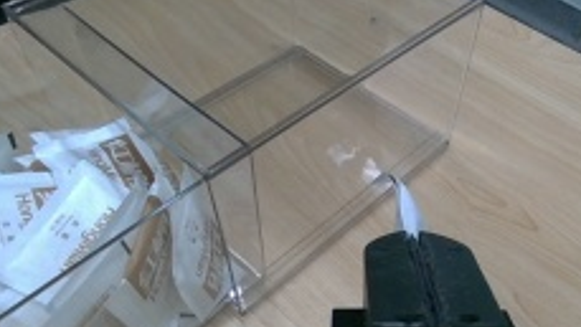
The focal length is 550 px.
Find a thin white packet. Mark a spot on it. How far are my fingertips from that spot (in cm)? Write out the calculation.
Where the fingertips would meet: pixel (408, 275), depth: about 11.2 cm
Thin white packet: pixel (57, 237), depth: about 24.5 cm
Ahead = object depth - fingertip depth = 24.5 - 11.2 = 13.3 cm
Right of the fingertips: about -14.6 cm
Down from the fingertips: about -0.9 cm
Straight-line distance = sqrt(ahead^2 + right^2 + down^2) = sqrt(13.3^2 + (-14.6)^2 + (-0.9)^2) = 19.8 cm
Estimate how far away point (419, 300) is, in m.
0.088
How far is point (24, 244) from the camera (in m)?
0.238
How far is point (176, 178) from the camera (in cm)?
27.0
